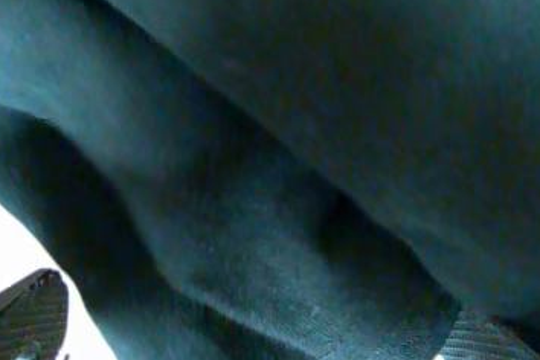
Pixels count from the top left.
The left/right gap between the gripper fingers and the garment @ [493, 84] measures 3.6 cm right.
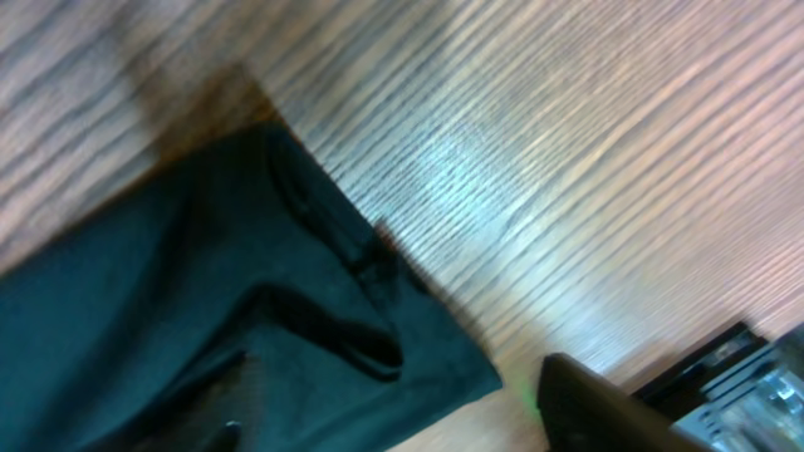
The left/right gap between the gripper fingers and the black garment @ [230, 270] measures 5.9 cm left.
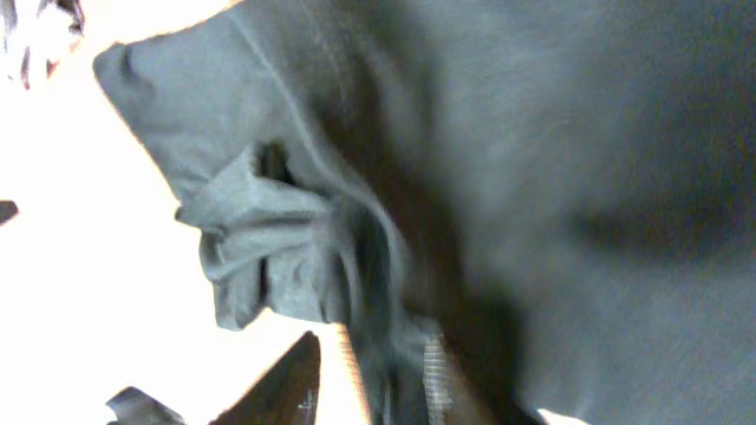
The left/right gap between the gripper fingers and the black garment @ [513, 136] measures 5.8 cm right.
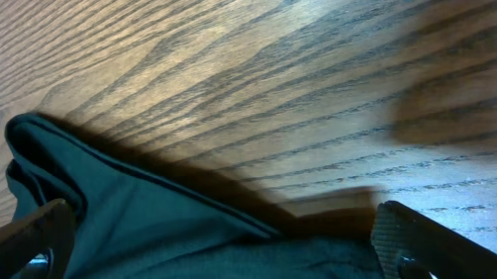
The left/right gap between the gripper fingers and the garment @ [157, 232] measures 3.9 cm left.
